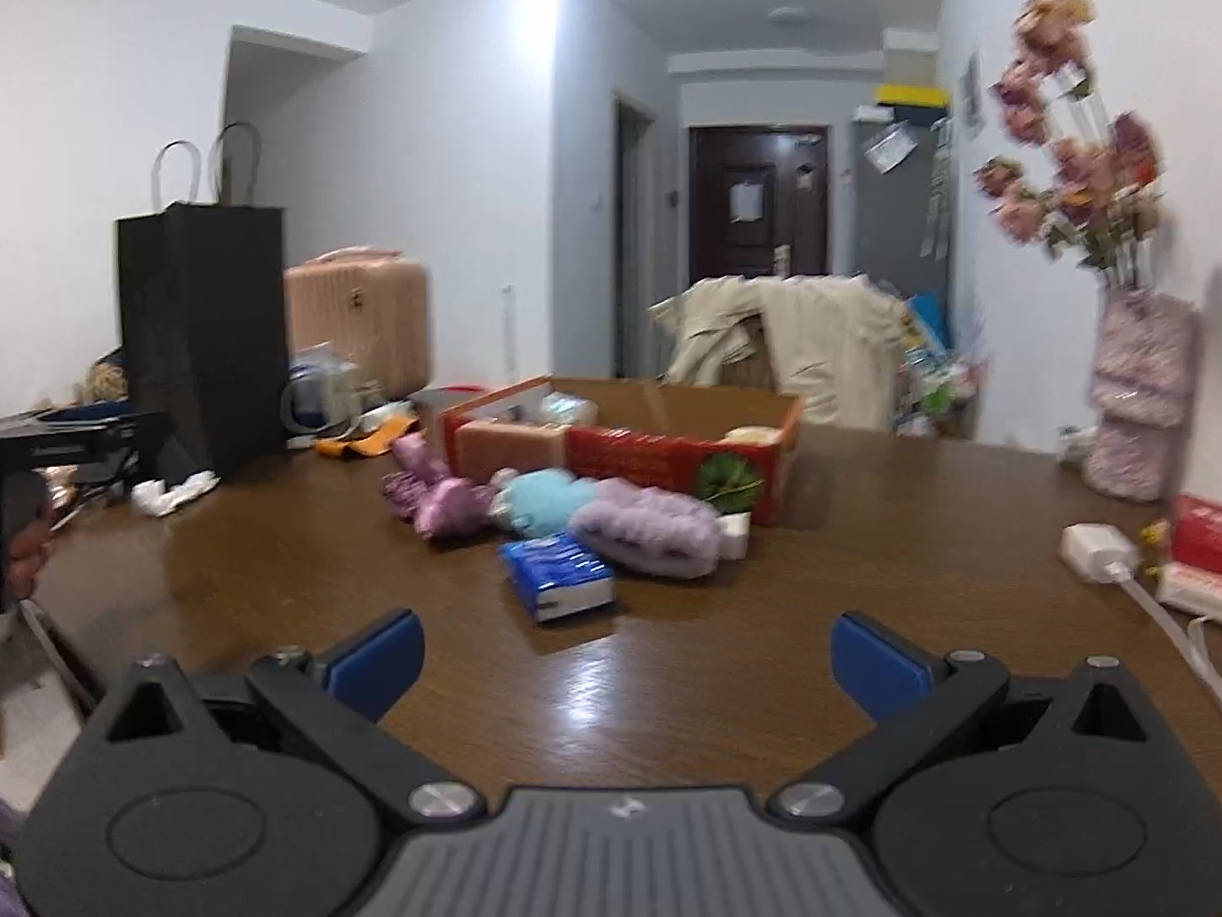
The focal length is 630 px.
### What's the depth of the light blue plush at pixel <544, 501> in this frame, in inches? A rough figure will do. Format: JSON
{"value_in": 19}

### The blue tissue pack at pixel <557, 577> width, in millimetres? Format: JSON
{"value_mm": 61}

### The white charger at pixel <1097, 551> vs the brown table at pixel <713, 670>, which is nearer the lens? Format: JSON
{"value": "brown table"}

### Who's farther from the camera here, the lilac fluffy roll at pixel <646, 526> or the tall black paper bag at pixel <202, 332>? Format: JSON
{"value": "tall black paper bag"}

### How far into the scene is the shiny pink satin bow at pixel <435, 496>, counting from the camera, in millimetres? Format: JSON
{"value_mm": 473}

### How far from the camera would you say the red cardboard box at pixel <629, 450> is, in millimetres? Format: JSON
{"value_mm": 530}

